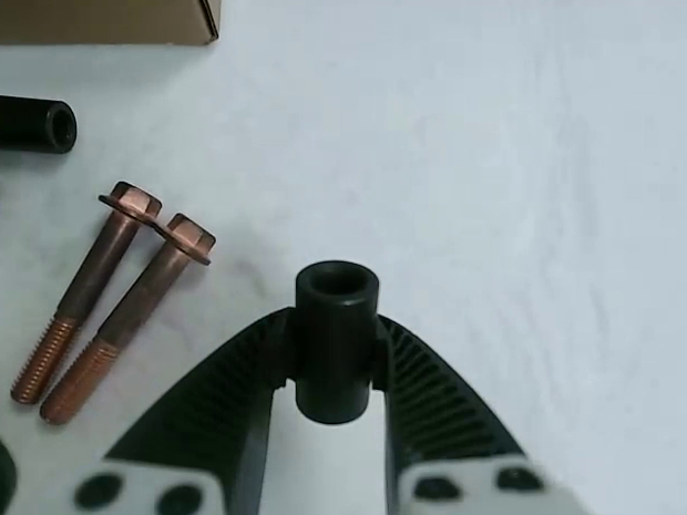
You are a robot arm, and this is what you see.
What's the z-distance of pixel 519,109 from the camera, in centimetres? Somewhere near 18.1 centimetres.
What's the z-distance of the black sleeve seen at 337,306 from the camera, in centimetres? Somewhere near 11.5 centimetres.
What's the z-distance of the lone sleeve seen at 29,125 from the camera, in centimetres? Somewhere near 16.3 centimetres.
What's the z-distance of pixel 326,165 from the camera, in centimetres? Somewhere near 17.6 centimetres.
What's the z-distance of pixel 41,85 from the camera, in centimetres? Somewhere near 18.1 centimetres.
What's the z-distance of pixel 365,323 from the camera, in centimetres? Somewhere near 12.0 centimetres.
